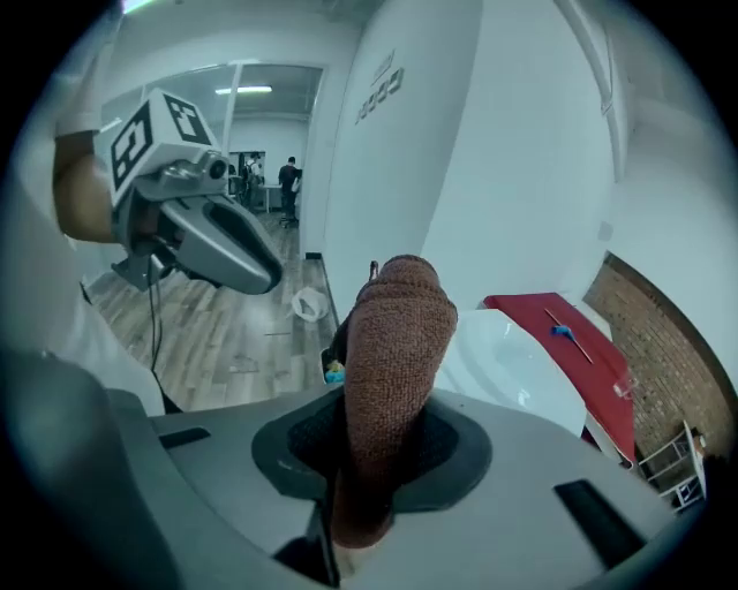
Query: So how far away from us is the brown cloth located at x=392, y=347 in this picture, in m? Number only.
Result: 0.072
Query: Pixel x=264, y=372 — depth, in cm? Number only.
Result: 89.7
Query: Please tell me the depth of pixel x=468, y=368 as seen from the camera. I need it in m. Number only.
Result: 0.183
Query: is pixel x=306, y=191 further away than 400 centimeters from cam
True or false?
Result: false
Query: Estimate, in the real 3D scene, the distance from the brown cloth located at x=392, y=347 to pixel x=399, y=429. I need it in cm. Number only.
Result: 3.5
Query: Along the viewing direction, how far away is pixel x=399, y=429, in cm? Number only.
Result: 6.1
